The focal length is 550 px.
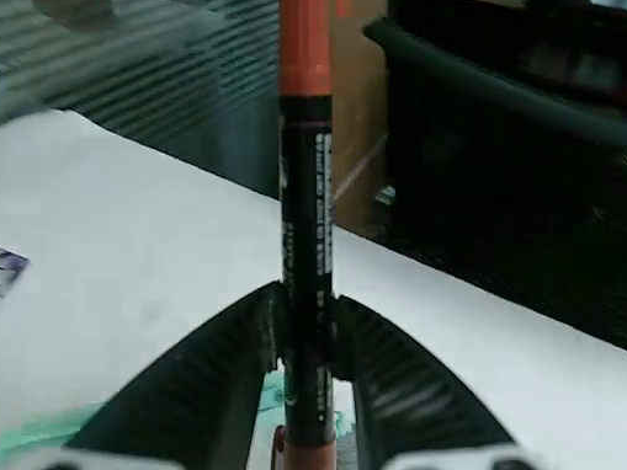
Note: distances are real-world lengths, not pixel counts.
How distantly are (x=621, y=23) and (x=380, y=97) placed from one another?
0.573 meters

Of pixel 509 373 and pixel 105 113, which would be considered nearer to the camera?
pixel 509 373

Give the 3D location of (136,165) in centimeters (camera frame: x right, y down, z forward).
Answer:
(-21.3, -8.4, 67.2)

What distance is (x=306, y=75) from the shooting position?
0.121 metres

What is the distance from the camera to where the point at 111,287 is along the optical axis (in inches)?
20.63

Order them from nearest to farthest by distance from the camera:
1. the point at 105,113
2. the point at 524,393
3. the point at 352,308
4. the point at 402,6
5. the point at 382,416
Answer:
the point at 382,416 → the point at 352,308 → the point at 524,393 → the point at 105,113 → the point at 402,6

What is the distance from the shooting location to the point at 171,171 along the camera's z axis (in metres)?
0.666

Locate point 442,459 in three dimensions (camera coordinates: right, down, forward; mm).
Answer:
(19, 32, 81)

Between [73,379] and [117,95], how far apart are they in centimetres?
53.3

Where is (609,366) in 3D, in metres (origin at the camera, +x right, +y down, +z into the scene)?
(0.254, 0.113, 0.476)

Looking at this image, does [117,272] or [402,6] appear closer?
[117,272]

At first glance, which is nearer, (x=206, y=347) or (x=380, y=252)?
(x=206, y=347)

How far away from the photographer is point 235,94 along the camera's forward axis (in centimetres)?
106.9

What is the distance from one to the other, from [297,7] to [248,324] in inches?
2.69

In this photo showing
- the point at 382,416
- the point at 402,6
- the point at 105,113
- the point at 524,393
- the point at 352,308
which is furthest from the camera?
the point at 402,6

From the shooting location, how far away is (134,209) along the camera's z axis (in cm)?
61.1

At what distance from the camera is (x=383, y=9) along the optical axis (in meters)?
1.324

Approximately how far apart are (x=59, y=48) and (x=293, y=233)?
29.61 inches

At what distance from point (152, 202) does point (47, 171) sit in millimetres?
142

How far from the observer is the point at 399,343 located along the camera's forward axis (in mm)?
113

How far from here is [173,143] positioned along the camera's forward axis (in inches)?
38.41

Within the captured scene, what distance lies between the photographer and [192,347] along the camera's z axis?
11.2 centimetres

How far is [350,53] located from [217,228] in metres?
0.767
